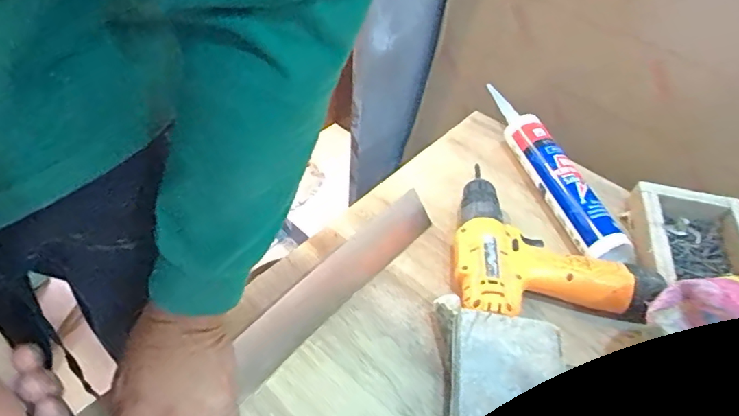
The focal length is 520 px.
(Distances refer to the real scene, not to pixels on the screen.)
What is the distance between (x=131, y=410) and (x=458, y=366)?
0.247 m

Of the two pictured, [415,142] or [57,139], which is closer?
[57,139]

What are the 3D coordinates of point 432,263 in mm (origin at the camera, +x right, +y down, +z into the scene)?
(68, 60, 562)

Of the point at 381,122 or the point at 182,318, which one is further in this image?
the point at 381,122

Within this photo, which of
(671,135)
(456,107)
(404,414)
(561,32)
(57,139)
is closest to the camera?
(57,139)

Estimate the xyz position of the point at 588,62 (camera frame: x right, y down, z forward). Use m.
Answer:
(0.311, -0.207, 0.733)

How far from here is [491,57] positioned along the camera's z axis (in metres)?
0.777

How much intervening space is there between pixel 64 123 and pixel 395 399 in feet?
1.107

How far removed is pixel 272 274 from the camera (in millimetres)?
541

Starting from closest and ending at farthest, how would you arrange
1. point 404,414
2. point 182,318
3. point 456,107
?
point 182,318 < point 404,414 < point 456,107

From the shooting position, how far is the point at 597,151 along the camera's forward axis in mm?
753

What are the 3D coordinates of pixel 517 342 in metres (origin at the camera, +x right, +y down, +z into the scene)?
(0.125, 0.114, 0.438)

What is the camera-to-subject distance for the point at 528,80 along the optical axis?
77.0 centimetres

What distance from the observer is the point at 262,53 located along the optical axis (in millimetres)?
263

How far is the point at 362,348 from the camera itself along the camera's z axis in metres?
0.486

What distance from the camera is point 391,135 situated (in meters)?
0.916

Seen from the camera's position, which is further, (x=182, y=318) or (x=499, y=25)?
(x=499, y=25)

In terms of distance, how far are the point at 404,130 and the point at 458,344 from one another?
0.534m

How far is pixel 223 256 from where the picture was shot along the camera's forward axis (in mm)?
343

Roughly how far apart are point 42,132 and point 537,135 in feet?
1.724

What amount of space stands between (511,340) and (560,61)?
478 mm

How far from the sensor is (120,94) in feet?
1.181

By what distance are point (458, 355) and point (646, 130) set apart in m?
0.460
